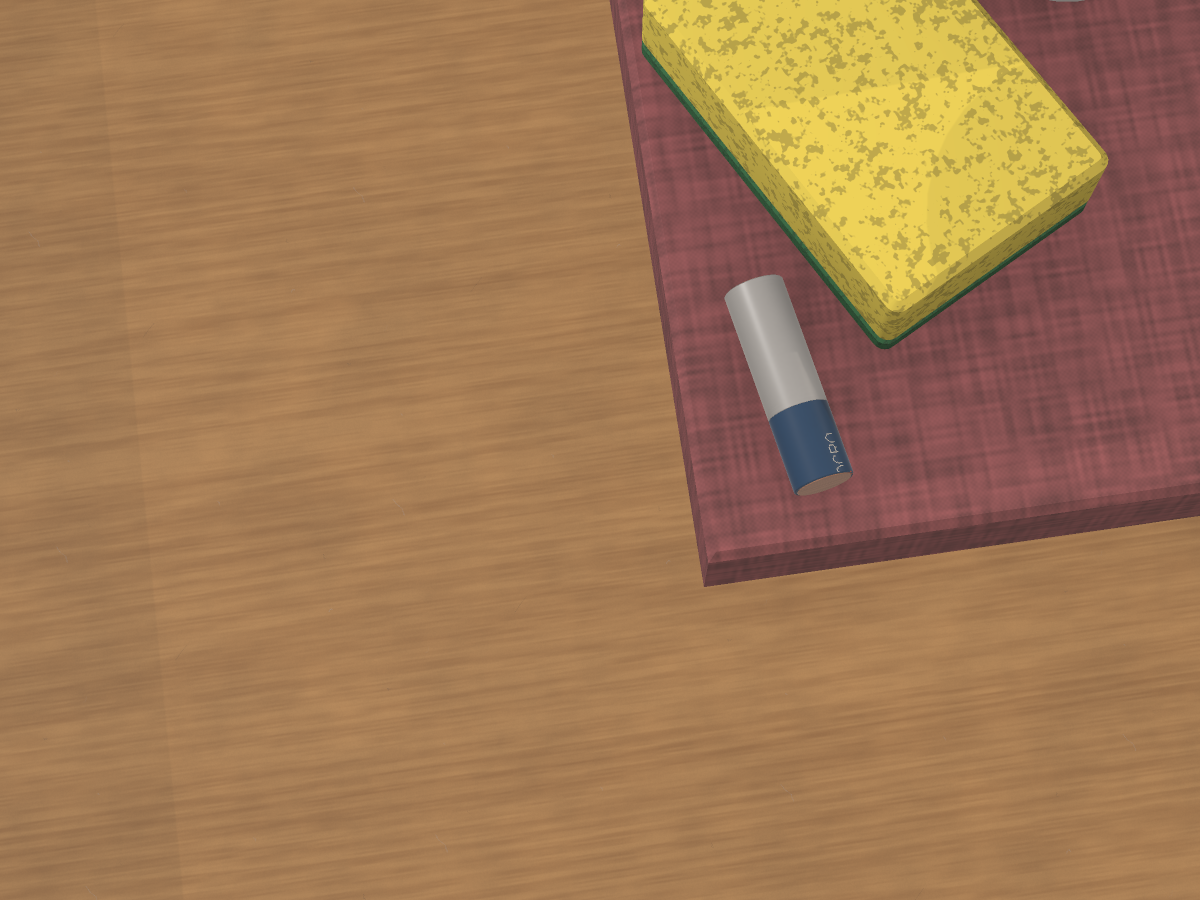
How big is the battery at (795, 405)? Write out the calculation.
Physical size ≈ 5.1 cm
Endpoints: (750, 280), (826, 489)
Apparent size = √((826 − 750)² + (489 − 280)²) = 222 px
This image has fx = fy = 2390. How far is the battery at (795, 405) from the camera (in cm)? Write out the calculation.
Depth = focal length × physical size / apparent size = 2390 × 5.1 / 222 = 54.9 cm
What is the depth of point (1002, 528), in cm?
55.9
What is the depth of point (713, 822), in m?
1.376
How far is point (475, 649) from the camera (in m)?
1.403
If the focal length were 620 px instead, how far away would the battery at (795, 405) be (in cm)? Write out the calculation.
Depth = focal length × physical size / apparent size = 620 × 5.1 / 222 = 14.2 cm
